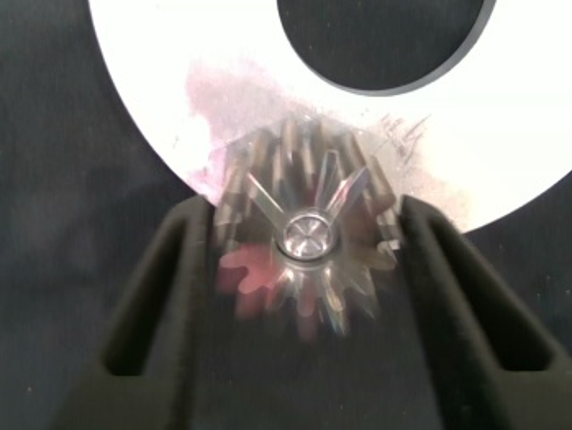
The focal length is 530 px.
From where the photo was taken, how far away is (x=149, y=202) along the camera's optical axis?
0.15 metres

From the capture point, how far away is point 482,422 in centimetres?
7.6

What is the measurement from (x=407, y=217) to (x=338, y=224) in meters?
0.02

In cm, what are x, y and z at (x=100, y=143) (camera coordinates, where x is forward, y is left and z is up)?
(14.2, 5.0, 1.9)

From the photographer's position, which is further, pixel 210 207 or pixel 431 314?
pixel 210 207

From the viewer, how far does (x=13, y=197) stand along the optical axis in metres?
0.15

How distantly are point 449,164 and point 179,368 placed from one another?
95 mm

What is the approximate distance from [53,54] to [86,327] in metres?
0.09

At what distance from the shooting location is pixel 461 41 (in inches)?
5.28

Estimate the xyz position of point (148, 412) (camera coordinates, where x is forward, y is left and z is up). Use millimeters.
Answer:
(69, 18, -26)

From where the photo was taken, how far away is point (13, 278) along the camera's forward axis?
160 millimetres

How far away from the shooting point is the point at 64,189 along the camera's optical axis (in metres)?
0.15

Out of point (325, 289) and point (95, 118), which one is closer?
point (325, 289)

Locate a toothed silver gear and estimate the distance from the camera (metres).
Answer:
[305, 237], 0.111 metres

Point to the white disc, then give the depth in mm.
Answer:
(212,74), 129 mm

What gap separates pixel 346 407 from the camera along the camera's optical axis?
0.18 metres

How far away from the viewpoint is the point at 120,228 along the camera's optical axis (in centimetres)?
15.3

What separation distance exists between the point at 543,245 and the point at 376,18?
0.270ft

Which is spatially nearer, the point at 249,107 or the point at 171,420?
the point at 171,420
